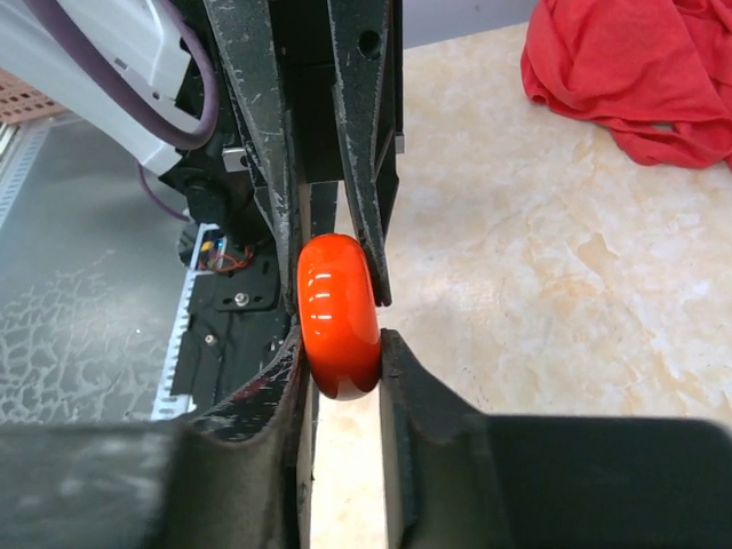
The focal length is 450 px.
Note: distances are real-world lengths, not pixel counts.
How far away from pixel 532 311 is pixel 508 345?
36 mm

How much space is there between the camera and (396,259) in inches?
17.17

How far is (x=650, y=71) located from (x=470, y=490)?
0.483 metres

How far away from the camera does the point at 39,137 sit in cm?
71.8

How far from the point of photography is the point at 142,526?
0.029 meters

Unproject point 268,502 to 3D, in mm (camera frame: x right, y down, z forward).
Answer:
(-12, 27, 54)

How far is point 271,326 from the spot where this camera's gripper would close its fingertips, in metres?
0.302

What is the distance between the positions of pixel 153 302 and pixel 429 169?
332mm

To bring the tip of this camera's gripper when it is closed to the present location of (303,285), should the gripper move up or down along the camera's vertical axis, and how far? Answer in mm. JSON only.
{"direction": "up", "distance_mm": 18}

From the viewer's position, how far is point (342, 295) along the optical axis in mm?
114

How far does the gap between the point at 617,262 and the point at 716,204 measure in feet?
0.319

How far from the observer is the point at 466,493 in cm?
4.5

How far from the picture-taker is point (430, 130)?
499 mm

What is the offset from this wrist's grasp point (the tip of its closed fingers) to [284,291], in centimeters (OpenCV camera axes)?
(-2.2, -1.6, -0.9)

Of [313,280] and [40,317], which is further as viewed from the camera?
[40,317]

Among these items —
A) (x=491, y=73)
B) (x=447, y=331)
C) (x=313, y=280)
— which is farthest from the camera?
(x=491, y=73)

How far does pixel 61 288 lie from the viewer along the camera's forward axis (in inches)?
21.21

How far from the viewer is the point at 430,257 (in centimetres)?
42.6

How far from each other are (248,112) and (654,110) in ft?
1.369

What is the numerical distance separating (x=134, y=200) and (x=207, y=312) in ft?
0.751

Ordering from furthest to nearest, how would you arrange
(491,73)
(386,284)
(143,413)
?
(491,73), (143,413), (386,284)

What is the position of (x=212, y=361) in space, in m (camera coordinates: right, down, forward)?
(-0.149, 0.081, 0.433)

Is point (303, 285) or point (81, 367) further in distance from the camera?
point (81, 367)

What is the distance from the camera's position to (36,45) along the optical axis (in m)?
0.294

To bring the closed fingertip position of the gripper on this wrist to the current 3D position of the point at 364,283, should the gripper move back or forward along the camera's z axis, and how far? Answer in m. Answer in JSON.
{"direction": "back", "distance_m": 0.029}

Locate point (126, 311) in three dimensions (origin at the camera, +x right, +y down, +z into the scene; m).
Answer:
(-0.266, 0.037, 0.494)
